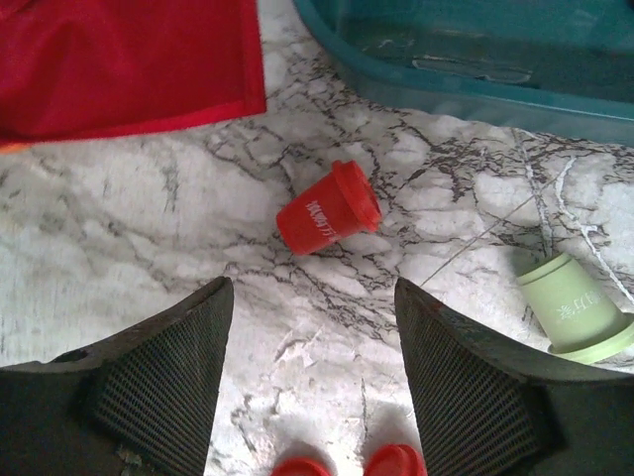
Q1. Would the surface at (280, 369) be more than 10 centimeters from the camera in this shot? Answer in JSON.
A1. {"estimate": true}

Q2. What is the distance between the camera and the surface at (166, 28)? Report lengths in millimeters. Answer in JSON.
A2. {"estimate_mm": 201}

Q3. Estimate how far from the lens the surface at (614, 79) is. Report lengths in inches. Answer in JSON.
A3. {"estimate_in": 7.0}

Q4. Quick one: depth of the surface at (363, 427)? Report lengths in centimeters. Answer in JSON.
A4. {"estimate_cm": 19.5}

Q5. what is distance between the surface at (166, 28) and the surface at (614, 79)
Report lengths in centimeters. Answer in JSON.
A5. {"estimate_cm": 22.1}

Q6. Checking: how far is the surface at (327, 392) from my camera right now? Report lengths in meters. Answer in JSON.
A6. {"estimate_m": 0.197}

